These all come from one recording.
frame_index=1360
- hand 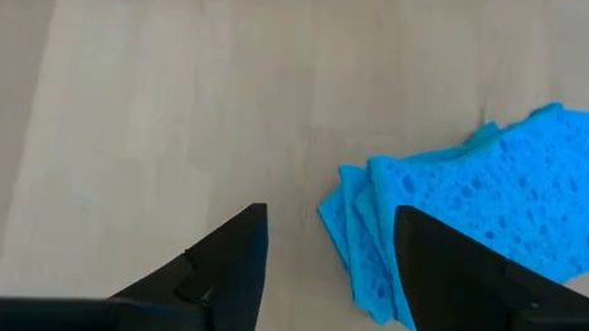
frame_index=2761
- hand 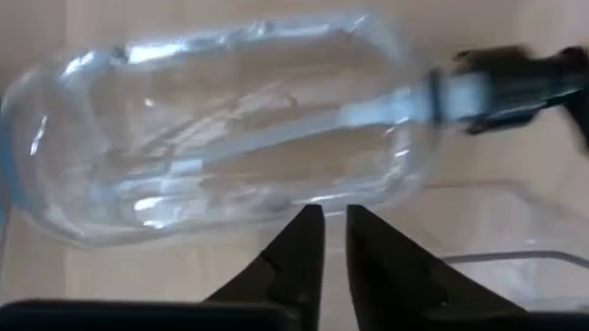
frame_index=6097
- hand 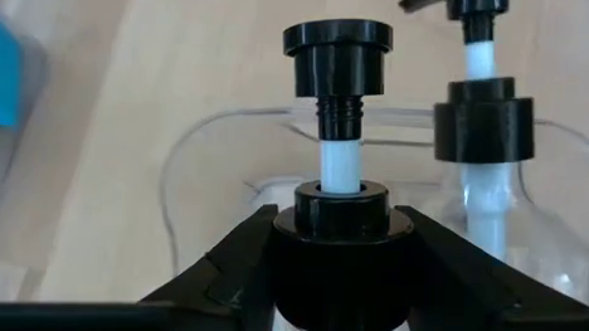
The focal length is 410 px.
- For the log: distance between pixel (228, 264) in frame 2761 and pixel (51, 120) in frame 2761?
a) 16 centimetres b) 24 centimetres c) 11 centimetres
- c
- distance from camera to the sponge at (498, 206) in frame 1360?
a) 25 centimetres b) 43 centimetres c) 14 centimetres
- c
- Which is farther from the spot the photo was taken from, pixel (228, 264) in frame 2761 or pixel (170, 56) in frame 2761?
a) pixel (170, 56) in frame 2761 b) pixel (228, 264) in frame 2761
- b
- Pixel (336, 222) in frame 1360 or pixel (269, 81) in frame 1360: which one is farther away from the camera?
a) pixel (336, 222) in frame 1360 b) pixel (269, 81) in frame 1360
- b
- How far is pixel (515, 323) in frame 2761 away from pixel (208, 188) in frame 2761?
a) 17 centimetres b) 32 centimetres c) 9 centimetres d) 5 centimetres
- a
